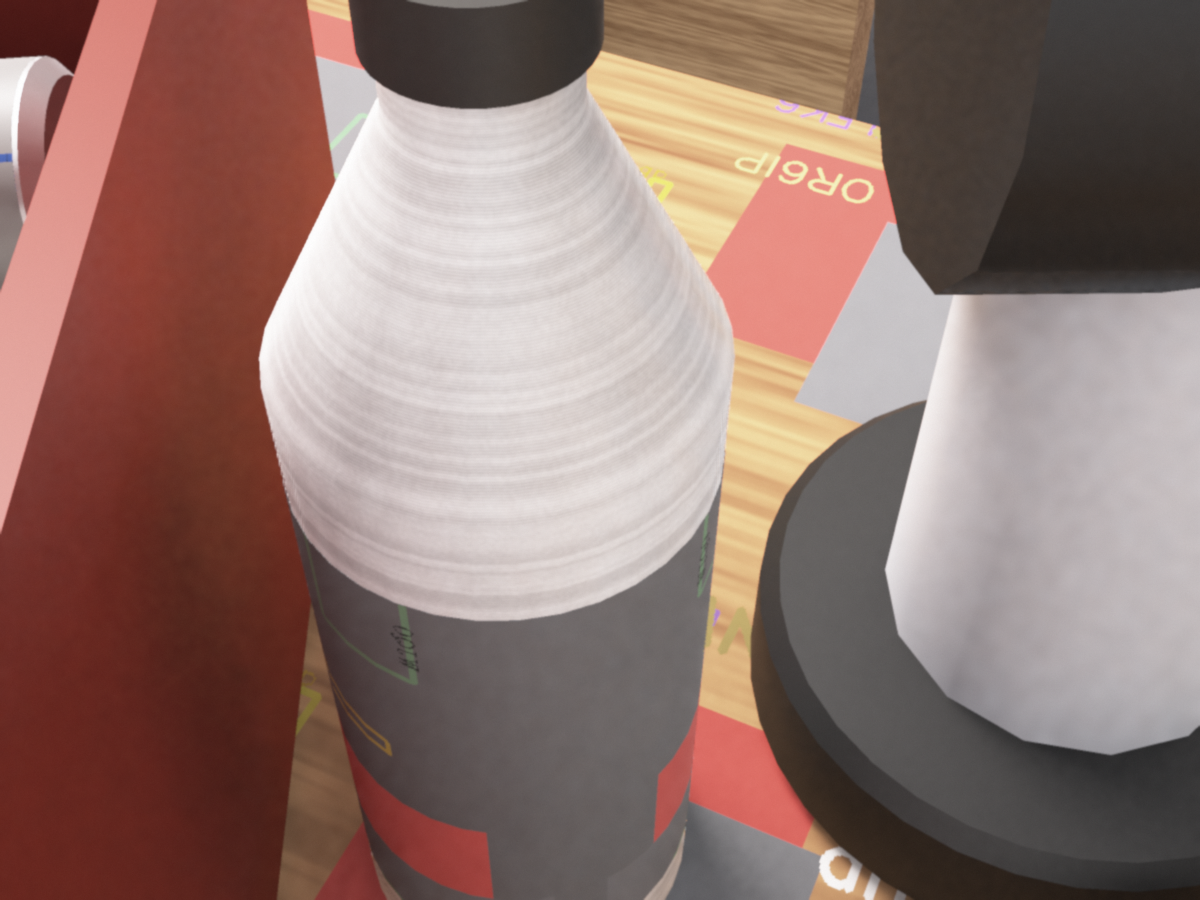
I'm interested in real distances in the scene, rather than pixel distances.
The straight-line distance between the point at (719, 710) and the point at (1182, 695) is 104 mm.
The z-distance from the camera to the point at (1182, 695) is 291 mm.
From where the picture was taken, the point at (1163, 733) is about 302 mm away.
